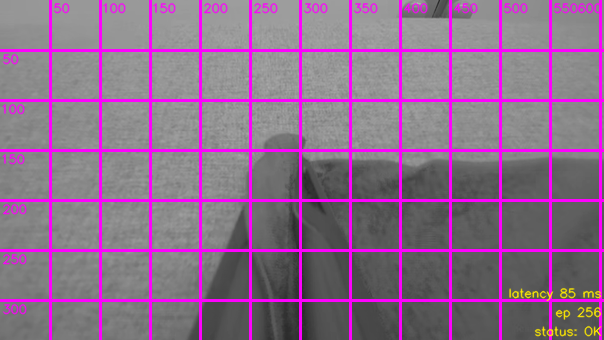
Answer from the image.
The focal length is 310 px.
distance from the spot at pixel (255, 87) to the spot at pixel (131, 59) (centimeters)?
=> 6.9
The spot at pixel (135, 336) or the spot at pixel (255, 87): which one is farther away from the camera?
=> spot at pixel (255, 87)
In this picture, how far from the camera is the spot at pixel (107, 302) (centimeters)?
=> 7.8
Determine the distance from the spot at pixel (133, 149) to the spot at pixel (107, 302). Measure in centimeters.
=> 5.3
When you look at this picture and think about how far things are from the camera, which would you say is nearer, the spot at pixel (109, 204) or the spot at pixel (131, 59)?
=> spot at pixel (109, 204)
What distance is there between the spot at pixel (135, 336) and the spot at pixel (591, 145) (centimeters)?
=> 16.0
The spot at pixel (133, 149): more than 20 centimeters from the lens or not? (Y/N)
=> N
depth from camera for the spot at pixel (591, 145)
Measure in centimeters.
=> 11.2
